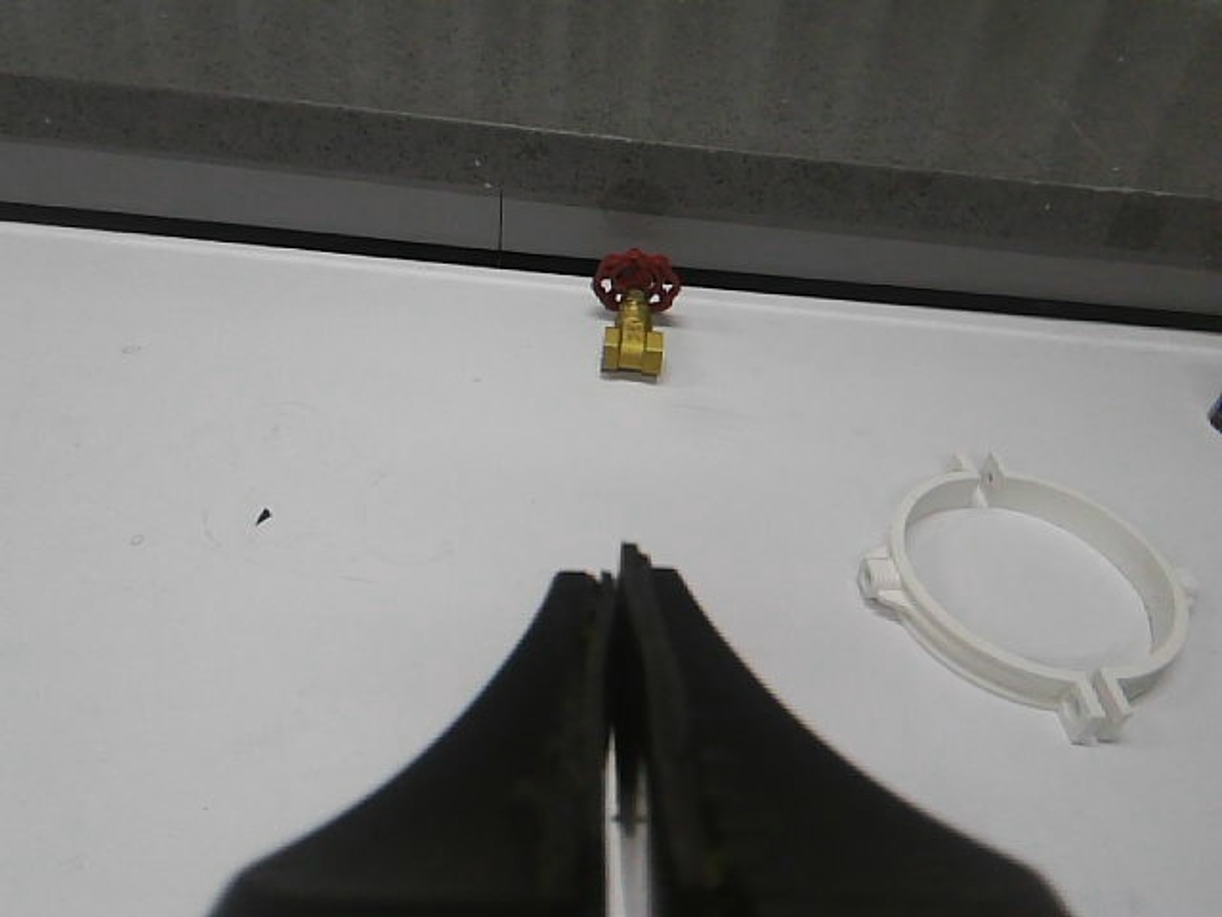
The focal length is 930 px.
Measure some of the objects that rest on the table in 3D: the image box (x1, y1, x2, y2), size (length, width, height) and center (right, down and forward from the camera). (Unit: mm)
white plastic ring: [857, 455, 1191, 743], [135, 126, 18], [191, 55, 432] mm

